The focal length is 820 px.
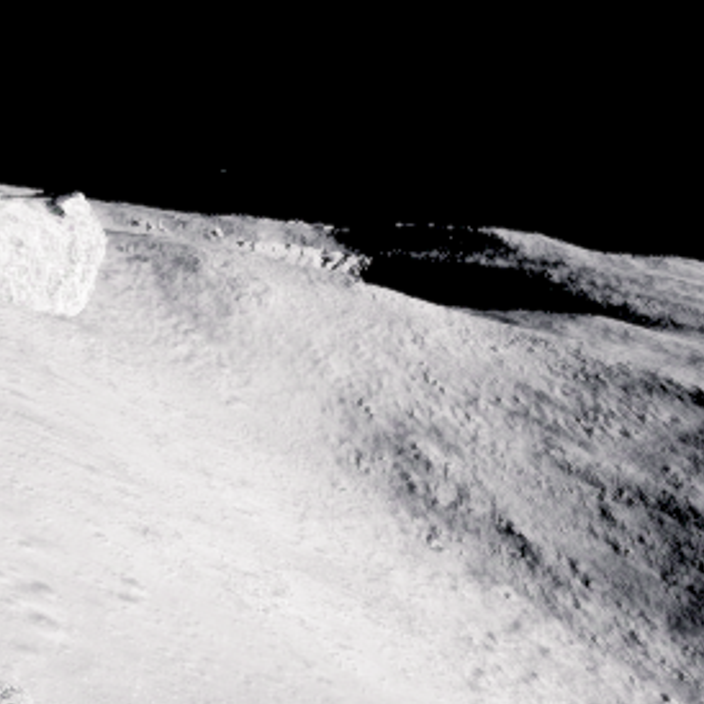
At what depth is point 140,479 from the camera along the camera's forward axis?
25.6 m

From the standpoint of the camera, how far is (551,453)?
63.3 m

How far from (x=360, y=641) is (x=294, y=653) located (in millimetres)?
5363

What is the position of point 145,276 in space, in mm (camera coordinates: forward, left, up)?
(67726, 17664, 6531)

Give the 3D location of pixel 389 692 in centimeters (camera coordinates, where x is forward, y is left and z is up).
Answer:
(2180, -67, -786)

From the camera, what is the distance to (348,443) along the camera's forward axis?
183 ft

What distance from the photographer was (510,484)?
187 ft

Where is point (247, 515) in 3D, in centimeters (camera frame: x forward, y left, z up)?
(3210, 411, -582)

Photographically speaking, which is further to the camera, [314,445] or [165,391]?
[314,445]

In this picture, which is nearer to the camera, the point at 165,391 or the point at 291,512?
the point at 291,512

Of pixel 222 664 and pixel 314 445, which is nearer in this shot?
pixel 222 664

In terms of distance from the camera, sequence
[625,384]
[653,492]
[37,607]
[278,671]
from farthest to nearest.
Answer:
[625,384] > [653,492] > [278,671] > [37,607]

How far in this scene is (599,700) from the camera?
110 ft

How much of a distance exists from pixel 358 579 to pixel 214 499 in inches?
257

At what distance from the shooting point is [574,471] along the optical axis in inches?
2403

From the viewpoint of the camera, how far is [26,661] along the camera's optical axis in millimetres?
12357

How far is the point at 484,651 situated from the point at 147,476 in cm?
1420

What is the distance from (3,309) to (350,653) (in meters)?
28.7

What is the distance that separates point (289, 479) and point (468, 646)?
51.8 ft

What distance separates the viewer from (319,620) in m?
24.2

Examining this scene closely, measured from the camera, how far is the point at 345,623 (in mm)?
25753

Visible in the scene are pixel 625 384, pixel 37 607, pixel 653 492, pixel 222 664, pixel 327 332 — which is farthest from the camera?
pixel 625 384

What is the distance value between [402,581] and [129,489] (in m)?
16.9
